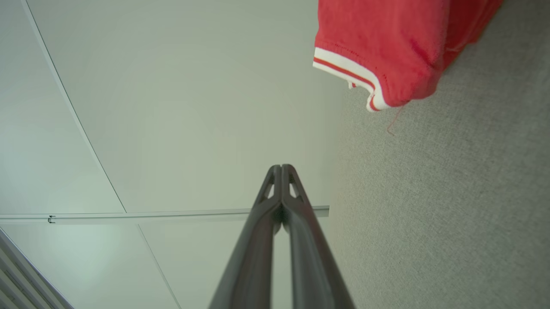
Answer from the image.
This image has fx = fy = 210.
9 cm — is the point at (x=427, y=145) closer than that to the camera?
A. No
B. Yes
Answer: A
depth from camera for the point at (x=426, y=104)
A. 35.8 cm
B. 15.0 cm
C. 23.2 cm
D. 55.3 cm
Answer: B
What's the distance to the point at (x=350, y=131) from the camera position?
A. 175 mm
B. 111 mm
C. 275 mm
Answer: C
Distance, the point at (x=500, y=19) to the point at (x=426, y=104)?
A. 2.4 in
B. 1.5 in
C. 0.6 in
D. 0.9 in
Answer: A
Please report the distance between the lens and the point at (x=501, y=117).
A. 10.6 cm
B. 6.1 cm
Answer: A
